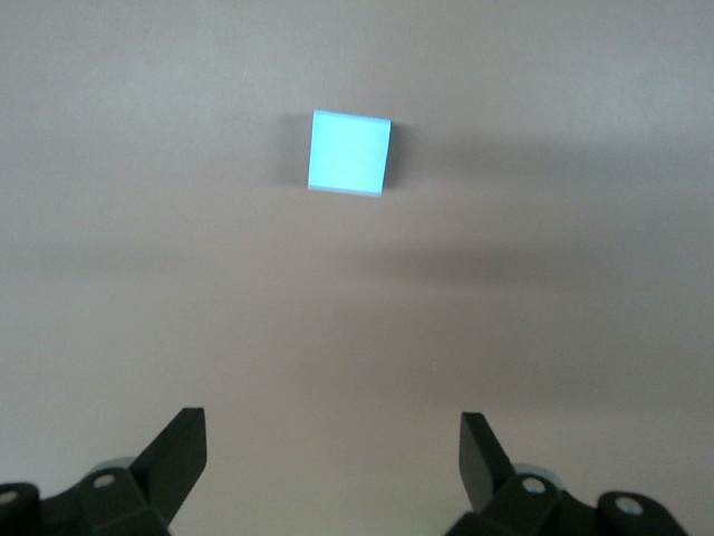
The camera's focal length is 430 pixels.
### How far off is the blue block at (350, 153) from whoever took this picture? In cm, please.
Its depth is about 34.9 centimetres.

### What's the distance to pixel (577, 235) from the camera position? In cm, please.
42.2 centimetres, roughly.

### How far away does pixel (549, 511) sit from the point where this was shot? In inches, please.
Looks like 3.8 inches.

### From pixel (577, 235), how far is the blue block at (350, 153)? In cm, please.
Roughly 24.0 centimetres.

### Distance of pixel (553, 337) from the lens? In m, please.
0.457 metres from the camera.

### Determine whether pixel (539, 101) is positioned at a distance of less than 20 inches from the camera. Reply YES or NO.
YES.

